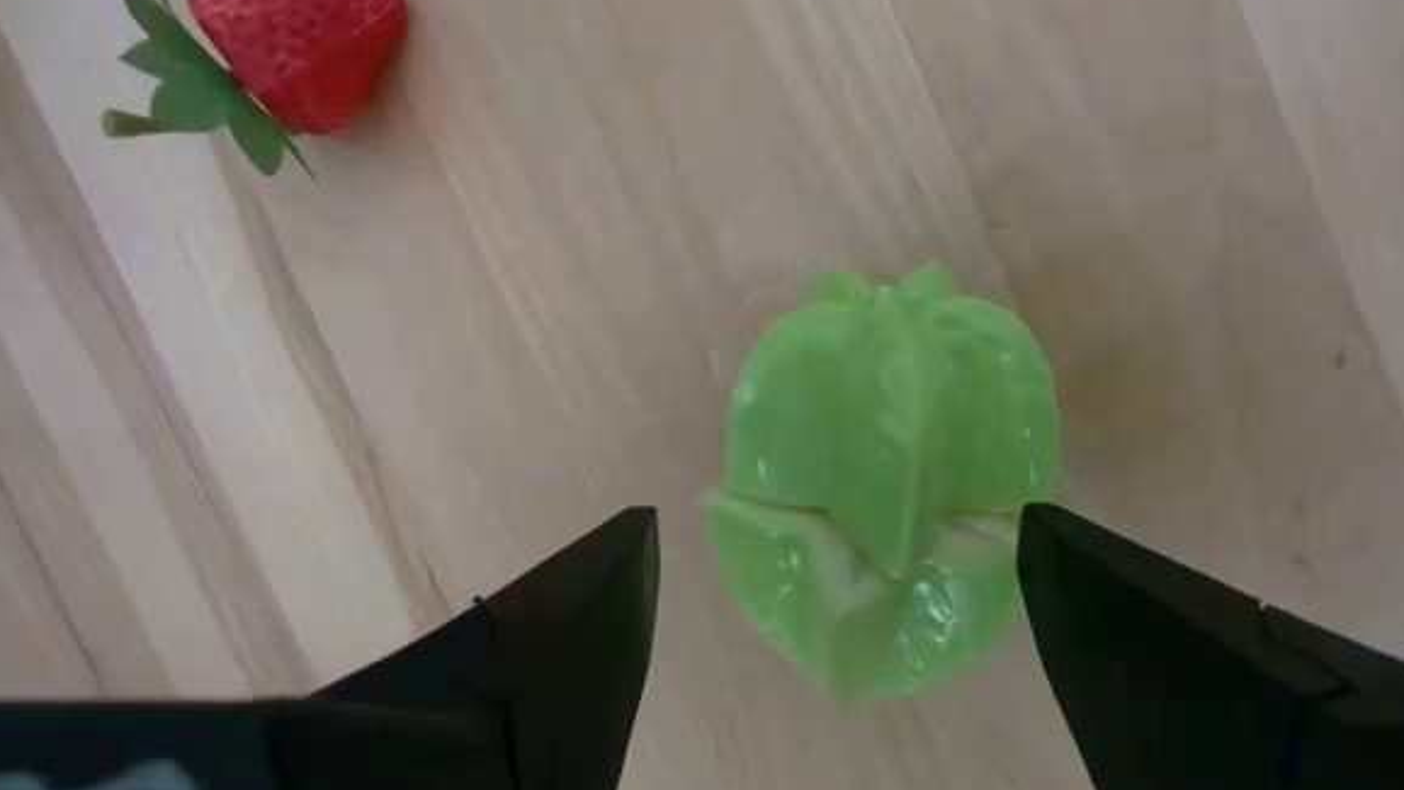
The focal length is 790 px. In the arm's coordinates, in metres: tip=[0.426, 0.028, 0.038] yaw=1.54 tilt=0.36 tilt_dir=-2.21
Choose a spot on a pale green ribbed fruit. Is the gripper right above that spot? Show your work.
Pale green ribbed fruit: pixel (885, 501)
Where the gripper would land: (836, 537)
Offset right in the image ≈ 0.007 m
Offset up in the image ≈ 0.006 m
Image right, in the arm's axes = (cos(yaw), sin(yaw)) = (cos(1.54), sin(1.54)) = (0.031, 1.000)
Image up, in the arm's axes = (-sin(yaw), cos(yaw)) = (-1.000, 0.031)
Move = offset right · image right + offset up · image up = 0.007 · (0.031, 1.000) + 0.006 · (-1.000, 0.031) = (-0.006, 0.007) m
Goal = tip + move = (0.426, 0.028) + (-0.006, 0.007) = (0.420, 0.035) m
Distance to move = √((-0.006)² + 0.007²) = 0.009 m
Lined up (within 0.02 m)? 0.009 < 0.02, so yes
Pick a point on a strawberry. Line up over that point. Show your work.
Strawberry: pixel (292, 42)
Where the gripper would land: (836, 537)
Offset right in the image ≈ -0.103 m
Offset up in the image ≈ 0.077 m
Image right, in the arm's axes = (cos(yaw), sin(yaw)) = (cos(1.54), sin(1.54)) = (0.031, 1.000)
Image up, in the arm's axes = (-sin(yaw), cos(yaw)) = (-1.000, 0.031)
Move = offset right · image right + offset up · image up = -0.103 · (0.031, 1.000) + 0.077 · (-1.000, 0.031) = (-0.080, -0.101) m
Goal = tip + move = (0.426, 0.028) + (-0.080, -0.101) = (0.346, -0.073) m
Distance to move = √((-0.080)² + (-0.101)²) = 0.129 m
Lined up to begin with (within 0.02 m)? 0.129 ≥ 0.02, so no
